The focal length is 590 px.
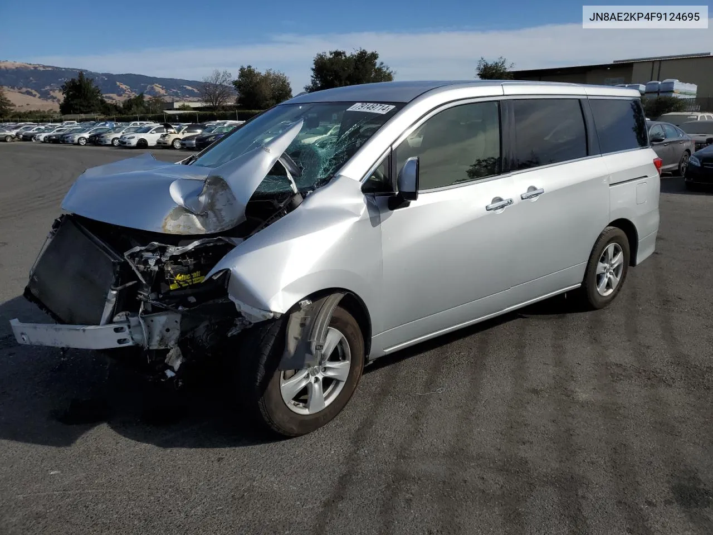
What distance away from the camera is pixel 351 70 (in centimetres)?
5419

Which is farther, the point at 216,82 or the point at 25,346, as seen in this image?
the point at 216,82

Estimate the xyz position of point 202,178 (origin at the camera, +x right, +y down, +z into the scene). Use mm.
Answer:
(-966, -561, 3676)

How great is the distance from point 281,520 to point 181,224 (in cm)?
163

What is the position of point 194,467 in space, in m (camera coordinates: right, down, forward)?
(-0.87, 1.06, 3.12)

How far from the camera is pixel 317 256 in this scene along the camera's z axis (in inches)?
124

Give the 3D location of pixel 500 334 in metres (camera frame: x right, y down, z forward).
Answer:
(1.21, 0.56, 4.91)

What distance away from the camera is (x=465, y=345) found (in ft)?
15.3

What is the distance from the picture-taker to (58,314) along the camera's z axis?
357 centimetres

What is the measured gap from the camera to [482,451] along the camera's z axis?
3.24 metres

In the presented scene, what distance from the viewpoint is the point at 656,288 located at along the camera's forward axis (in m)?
6.14

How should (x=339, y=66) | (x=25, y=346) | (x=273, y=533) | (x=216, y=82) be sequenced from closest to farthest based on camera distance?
(x=273, y=533) → (x=25, y=346) → (x=339, y=66) → (x=216, y=82)

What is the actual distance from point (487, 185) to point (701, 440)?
6.62 ft

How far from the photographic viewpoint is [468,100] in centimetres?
405

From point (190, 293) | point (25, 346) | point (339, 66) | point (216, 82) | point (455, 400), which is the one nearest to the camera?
point (190, 293)

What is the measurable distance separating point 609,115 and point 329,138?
2850mm

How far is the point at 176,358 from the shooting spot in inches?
125

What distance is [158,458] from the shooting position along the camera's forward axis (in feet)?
10.5

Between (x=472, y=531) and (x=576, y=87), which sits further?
(x=576, y=87)

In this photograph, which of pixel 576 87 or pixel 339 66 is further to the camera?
pixel 339 66

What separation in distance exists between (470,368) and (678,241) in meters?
5.56

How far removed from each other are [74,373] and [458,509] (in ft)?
9.52

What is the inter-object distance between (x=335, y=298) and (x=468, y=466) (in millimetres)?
1141
